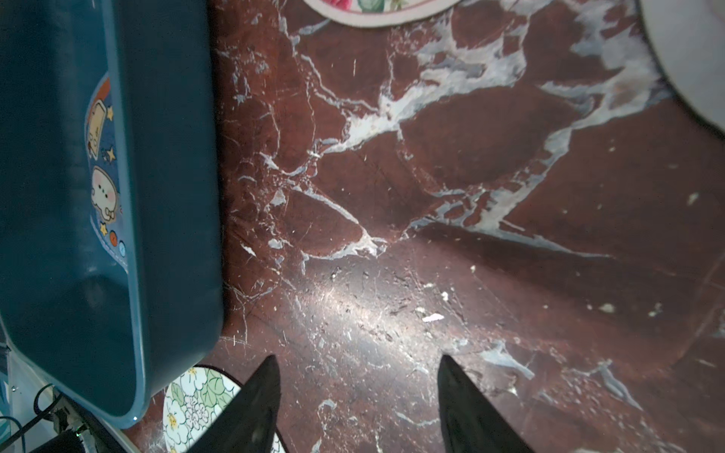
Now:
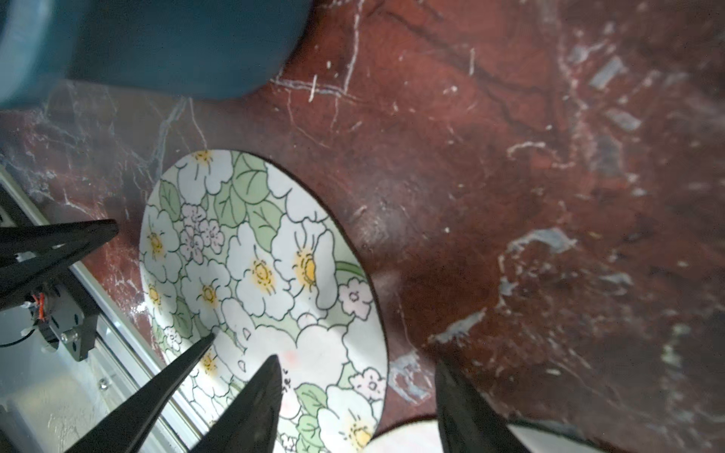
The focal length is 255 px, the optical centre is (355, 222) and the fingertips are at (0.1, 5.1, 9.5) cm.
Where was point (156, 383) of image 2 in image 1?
out of view
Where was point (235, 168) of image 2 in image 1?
[208, 377]
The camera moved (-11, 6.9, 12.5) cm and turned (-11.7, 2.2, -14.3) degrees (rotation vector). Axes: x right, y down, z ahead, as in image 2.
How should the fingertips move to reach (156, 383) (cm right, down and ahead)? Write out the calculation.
In image 1: out of view, so can't triangulate
Depth by eye ≈ 11.8 cm
Right of the camera ≈ -9.2 cm
Down from the camera ≈ 7.0 cm
From the fingertips = (right, down, depth) − fingertips = (-9.2, 7.0, 11.8) − (0.1, 5.1, 9.5) = (-9.3, 1.9, 2.3) cm
Between the fingers? no
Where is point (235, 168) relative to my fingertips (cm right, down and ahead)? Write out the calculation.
In image 1: (208, 377)
Lens distortion: small, but non-square pixels can throw off triangulation
Depth by eye ≈ 12.3 cm
Right of the camera = (x − centre x) × depth / focal length = (235 − 355) × 12.3 / 255 = -5.8 cm
Down from the camera = (y − centre y) × depth / focal length = (168 − 222) × 12.3 / 255 = -2.6 cm
From the fingertips = (right, down, depth) − fingertips = (-5.8, -2.6, 12.3) − (0.1, 5.1, 9.5) = (-5.9, -7.7, 2.8) cm
Between the fingers? no
